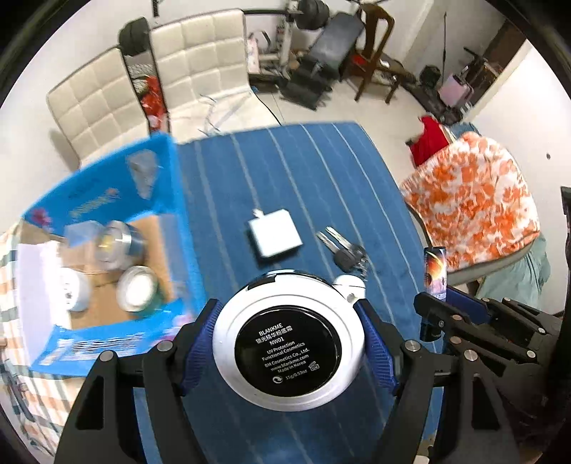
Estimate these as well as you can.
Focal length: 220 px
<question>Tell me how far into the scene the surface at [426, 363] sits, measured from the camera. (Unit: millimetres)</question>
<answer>Estimated at 60 millimetres.</answer>
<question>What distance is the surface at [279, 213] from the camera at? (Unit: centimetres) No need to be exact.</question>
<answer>Approximately 31 centimetres.</answer>
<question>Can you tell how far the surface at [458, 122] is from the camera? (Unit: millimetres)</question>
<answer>1394 millimetres or so.</answer>
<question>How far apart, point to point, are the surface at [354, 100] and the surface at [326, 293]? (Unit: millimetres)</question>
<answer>2032 millimetres or so.</answer>
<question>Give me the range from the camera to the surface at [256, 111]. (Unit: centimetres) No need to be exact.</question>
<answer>I'd say 80 centimetres.</answer>
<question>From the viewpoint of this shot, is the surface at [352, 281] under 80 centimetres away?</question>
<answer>yes</answer>
